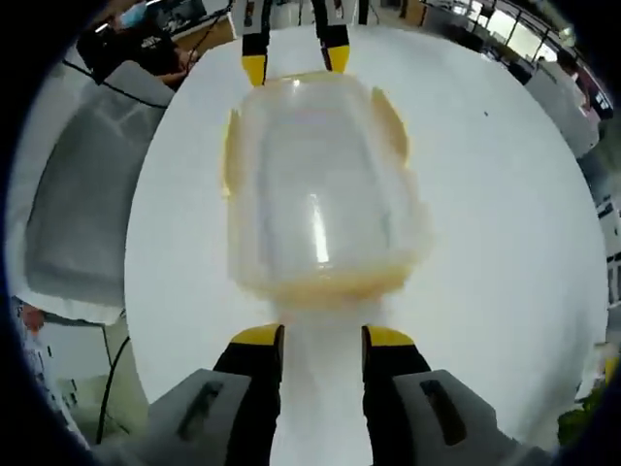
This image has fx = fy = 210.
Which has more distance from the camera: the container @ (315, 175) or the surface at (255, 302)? the container @ (315, 175)
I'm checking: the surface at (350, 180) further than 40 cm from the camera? no
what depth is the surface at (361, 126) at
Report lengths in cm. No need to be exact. about 21 cm
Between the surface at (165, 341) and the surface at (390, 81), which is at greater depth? the surface at (390, 81)
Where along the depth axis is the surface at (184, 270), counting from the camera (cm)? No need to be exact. about 17 cm
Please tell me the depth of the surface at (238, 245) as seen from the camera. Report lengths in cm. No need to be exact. about 17 cm
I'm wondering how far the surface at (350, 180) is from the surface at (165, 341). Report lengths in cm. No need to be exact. about 25 cm
